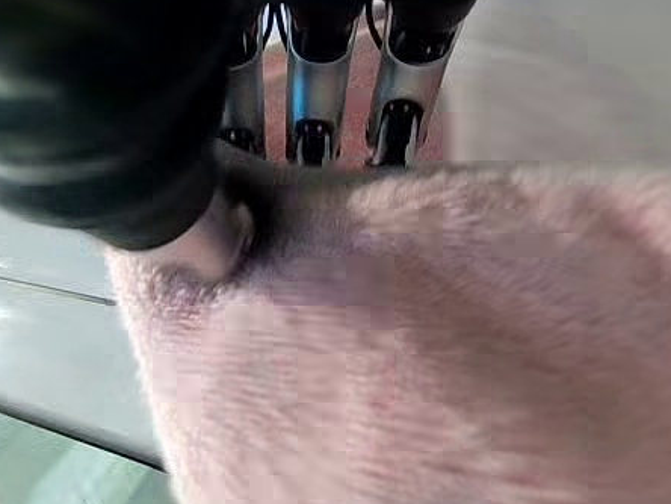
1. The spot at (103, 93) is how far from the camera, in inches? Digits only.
2.5
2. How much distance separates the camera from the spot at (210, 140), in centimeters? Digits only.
8.0
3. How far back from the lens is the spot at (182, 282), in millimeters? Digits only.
92
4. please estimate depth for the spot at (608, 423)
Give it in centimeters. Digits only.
10.4
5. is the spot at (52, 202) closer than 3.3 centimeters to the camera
No.
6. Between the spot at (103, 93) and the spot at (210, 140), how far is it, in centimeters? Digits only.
2.0
